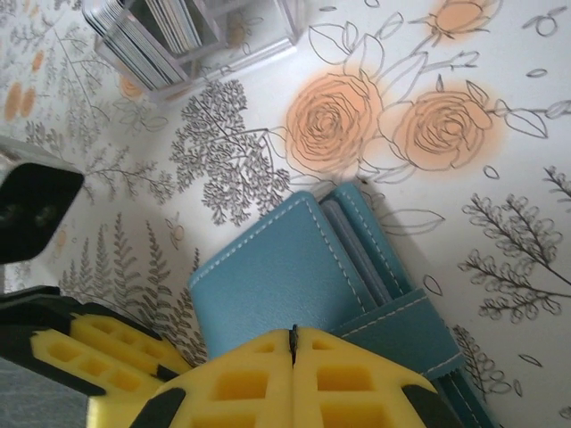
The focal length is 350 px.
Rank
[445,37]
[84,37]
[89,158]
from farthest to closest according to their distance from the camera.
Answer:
[84,37], [89,158], [445,37]

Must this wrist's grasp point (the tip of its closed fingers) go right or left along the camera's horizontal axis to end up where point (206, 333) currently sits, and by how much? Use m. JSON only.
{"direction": "left", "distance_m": 0.032}

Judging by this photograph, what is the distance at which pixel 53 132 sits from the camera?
274mm

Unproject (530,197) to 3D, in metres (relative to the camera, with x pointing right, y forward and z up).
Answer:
(0.066, 0.094, 0.004)

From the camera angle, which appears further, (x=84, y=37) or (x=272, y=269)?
(x=84, y=37)

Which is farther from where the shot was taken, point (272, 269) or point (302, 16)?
point (302, 16)

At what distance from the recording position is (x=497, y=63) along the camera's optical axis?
103 millimetres

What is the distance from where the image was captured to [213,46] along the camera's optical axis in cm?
15.1

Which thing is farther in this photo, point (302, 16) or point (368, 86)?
point (302, 16)

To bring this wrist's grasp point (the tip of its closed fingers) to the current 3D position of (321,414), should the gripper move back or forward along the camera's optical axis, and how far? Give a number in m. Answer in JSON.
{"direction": "back", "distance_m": 0.039}

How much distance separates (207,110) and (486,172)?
0.128 m

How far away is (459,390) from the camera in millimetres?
94

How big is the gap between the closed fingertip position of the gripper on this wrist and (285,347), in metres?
0.016

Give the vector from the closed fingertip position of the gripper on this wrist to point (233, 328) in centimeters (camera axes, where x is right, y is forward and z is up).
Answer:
(-2.0, 2.9, -0.5)

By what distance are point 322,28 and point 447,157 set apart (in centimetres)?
7.5

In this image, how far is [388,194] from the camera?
11.6 cm

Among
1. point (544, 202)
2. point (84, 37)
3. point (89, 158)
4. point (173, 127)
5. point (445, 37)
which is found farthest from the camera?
point (84, 37)

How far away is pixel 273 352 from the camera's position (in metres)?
0.076

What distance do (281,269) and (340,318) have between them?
0.082 feet

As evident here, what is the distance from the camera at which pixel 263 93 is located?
0.154 meters

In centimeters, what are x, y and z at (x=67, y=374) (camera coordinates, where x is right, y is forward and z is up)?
(-7.0, 10.9, -5.1)

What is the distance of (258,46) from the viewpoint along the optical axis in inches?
6.27

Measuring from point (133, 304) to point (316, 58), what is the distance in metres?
0.153

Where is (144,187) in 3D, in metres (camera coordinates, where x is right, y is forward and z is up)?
(-0.080, 0.194, 0.015)

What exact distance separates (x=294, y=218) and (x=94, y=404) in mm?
83

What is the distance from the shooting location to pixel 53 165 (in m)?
0.126

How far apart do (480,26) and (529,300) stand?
0.082 metres
